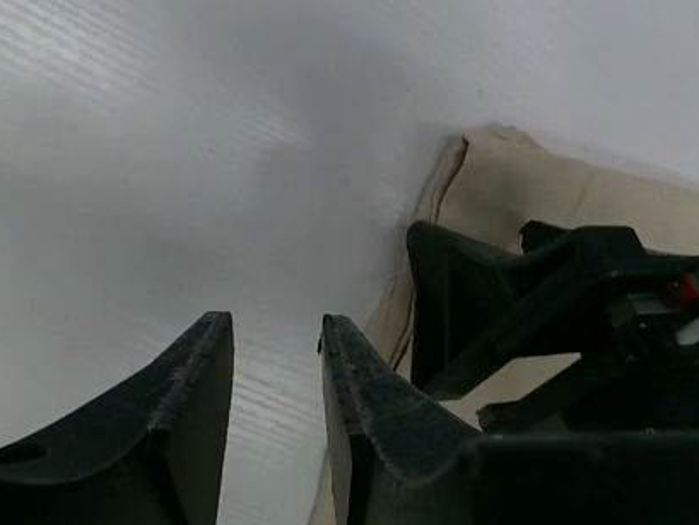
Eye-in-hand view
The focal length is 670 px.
Operator: Of the point at column 347, row 117 and the point at column 650, row 151, which lies nearer to the camera? Answer in a sentence.
Robot: Between the point at column 347, row 117 and the point at column 650, row 151, the lens is nearest to the point at column 347, row 117.
Operator: What's the distance to the point at column 156, row 134 from the camera position? Answer in a sentence.
Robot: The z-distance from the camera to the point at column 156, row 134 is 10.6 in.
Operator: Find the real distance, not the image one, between the point at column 156, row 134 and the point at column 318, row 82. Answer in a sentence.
Robot: Taking depth into account, the point at column 156, row 134 and the point at column 318, row 82 are 2.9 in apart.
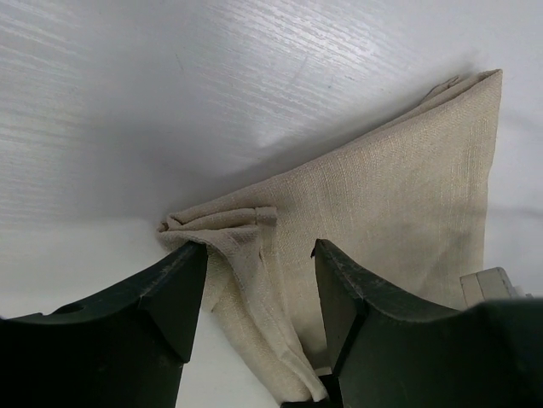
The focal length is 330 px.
Operator: Of the point at column 418, row 220 and the point at column 29, row 51, which lies nearer to the camera? Answer in a sentence.
Robot: Between the point at column 418, row 220 and the point at column 29, row 51, the lens is nearest to the point at column 29, row 51.
Operator: What's the distance to the point at column 389, row 54 from the camera position? Answer in a sentence.
Robot: The z-distance from the camera to the point at column 389, row 54 is 6.1 in.
Operator: Find the real distance, not the image one, between the point at column 303, row 119 and the point at column 354, row 371. Answer in a sentence.
Robot: Taking depth into account, the point at column 303, row 119 and the point at column 354, row 371 are 4.4 in apart.
